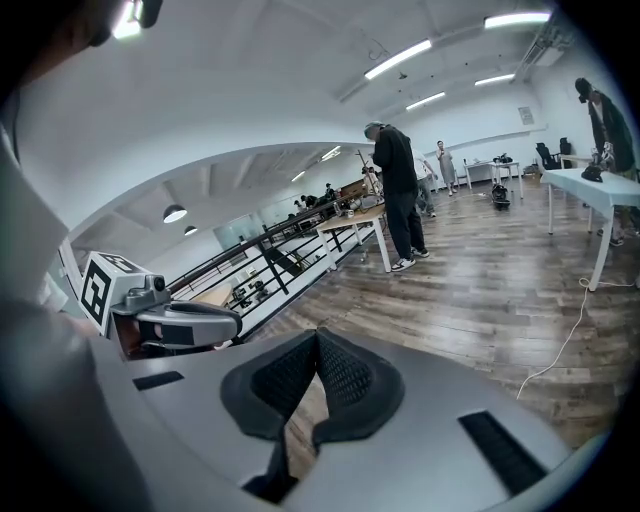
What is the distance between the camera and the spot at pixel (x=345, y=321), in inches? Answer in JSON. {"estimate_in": 53.1}
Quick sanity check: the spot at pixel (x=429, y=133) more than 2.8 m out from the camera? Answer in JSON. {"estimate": true}
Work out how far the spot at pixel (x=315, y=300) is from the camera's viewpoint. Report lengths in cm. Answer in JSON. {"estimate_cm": 186.6}
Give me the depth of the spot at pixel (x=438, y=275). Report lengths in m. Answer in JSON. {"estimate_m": 1.321}
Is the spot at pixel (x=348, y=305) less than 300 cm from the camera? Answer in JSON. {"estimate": true}
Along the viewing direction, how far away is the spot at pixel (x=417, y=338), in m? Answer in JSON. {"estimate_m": 0.882}
